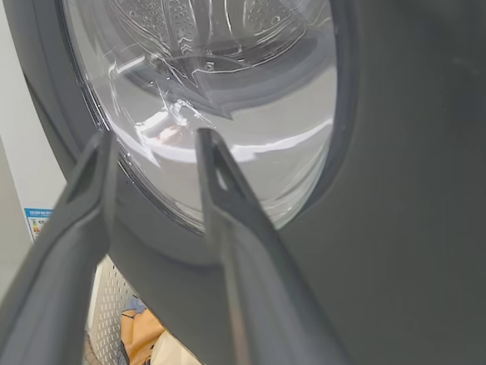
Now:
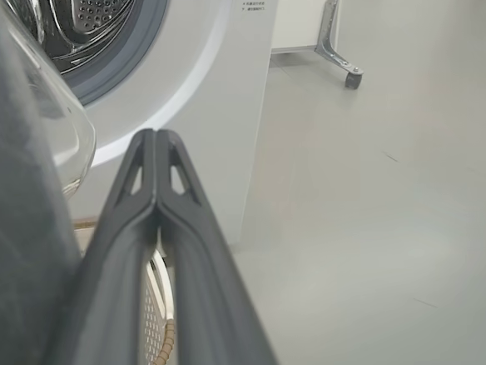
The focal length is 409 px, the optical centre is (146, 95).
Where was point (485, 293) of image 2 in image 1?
out of view
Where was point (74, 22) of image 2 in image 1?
[243, 23]
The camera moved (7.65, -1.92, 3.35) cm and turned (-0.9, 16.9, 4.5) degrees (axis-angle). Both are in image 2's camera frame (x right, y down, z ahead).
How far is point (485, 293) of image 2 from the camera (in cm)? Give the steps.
In image 1: out of view, so can't triangulate
Estimated depth ≈ 61.3 cm
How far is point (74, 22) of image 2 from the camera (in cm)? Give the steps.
In image 1: (243, 23)
Lens distortion: small
With the camera's turn undone = (243, 23) rotated by (0.9, -16.9, -4.5) degrees = (115, 16)
Parallax in x = 115 − 74 = 41 px
Pixels from centre = 115 − 146 = -31 px
Depth = (focal length × move right − pixels from centre × move ahead) ÷ parallax = (409 × 7.65 − (-31) × 3.35) ÷ 41 = (3128.85 − (-103.85)) ÷ 41 = 3232.7 ÷ 41 = 78.8 cm
